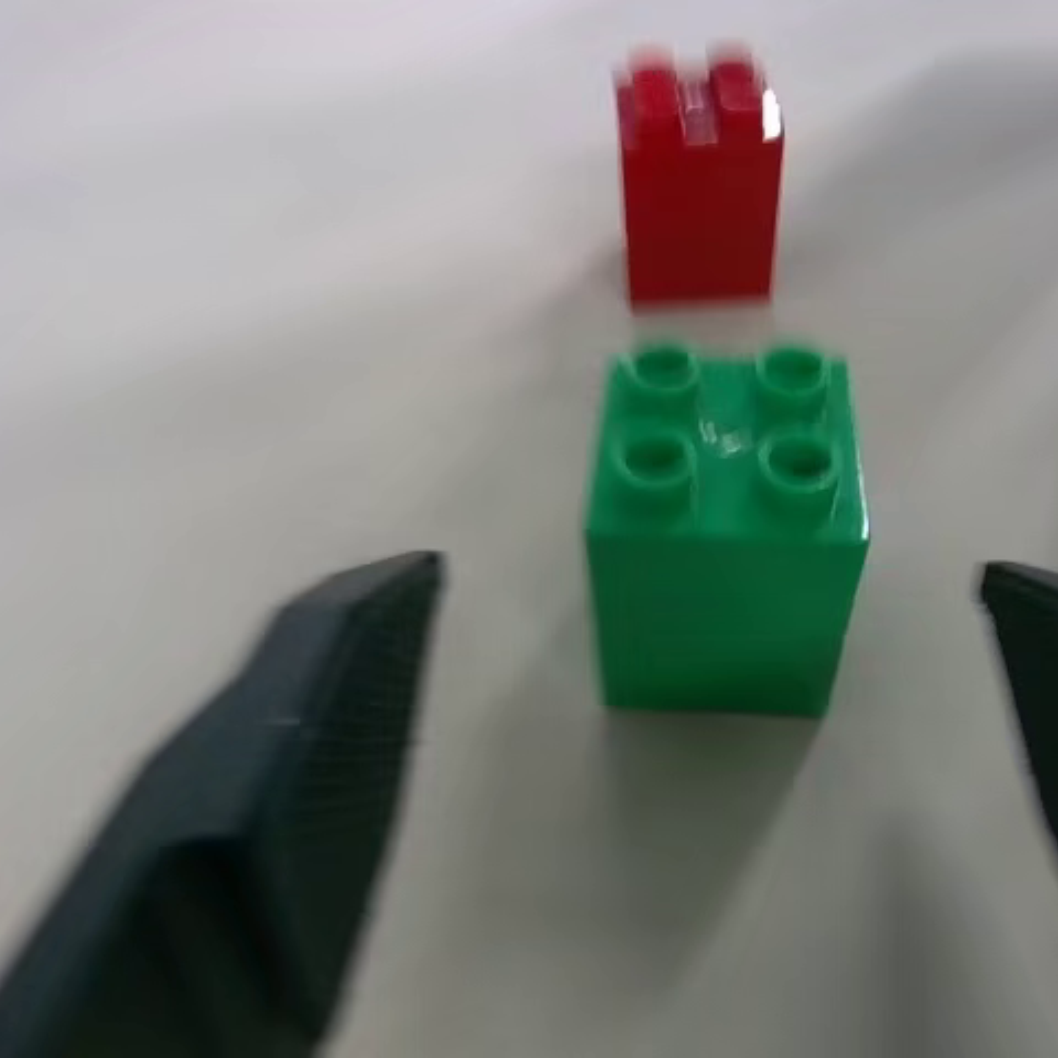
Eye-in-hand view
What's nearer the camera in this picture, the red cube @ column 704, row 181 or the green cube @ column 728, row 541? The green cube sits closer.
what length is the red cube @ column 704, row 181 About 1.8 inches, I think.
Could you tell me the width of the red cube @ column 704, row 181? Just about 1.2 inches.
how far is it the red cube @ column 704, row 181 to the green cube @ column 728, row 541 4.1 inches or so.
